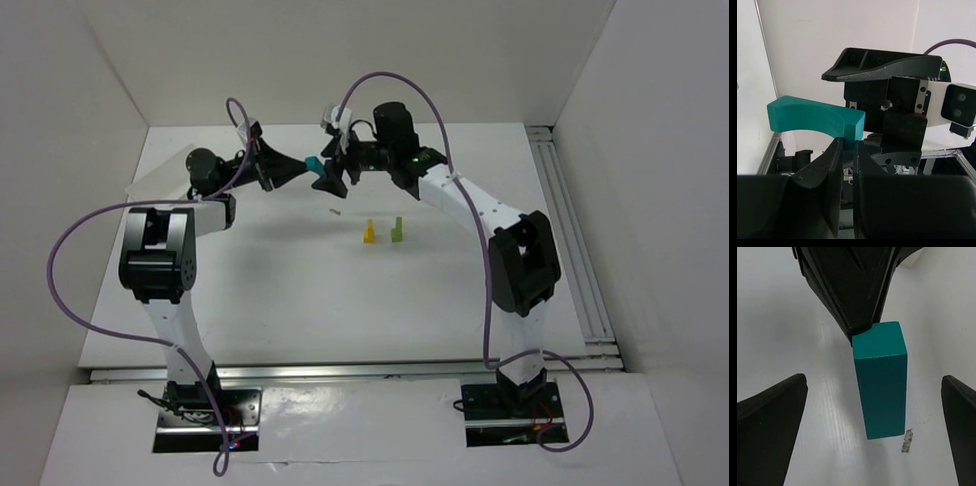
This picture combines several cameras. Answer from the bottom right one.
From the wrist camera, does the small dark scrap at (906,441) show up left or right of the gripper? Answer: Right.
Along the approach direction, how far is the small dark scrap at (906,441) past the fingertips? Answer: 0.052 m.
